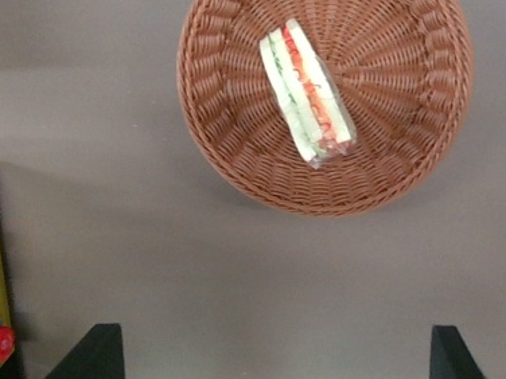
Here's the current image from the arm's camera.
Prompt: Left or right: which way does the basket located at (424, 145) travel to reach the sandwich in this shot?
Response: left

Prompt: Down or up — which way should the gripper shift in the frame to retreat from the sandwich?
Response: down

